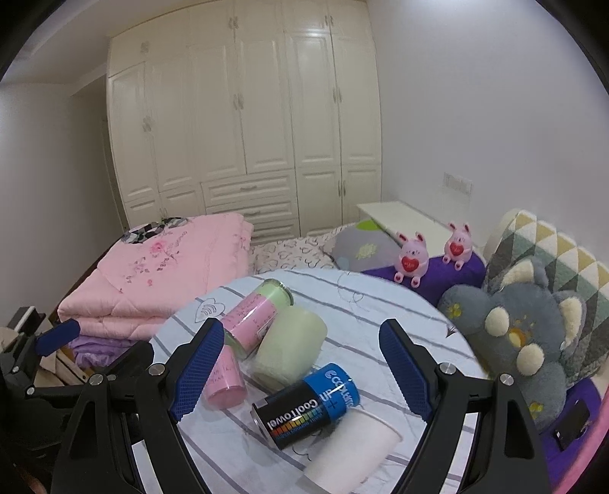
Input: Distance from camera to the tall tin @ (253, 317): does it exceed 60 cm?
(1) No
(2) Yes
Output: (1)
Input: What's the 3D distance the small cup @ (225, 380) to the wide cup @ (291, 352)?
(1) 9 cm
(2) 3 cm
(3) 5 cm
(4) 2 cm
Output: (1)
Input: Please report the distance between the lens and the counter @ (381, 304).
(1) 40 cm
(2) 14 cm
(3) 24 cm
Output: (1)
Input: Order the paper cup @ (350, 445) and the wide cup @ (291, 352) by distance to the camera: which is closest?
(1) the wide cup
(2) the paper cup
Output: (2)
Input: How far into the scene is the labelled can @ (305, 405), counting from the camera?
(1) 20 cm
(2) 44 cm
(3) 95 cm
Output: (1)
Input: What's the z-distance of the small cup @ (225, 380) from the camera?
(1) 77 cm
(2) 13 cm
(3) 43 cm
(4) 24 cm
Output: (4)
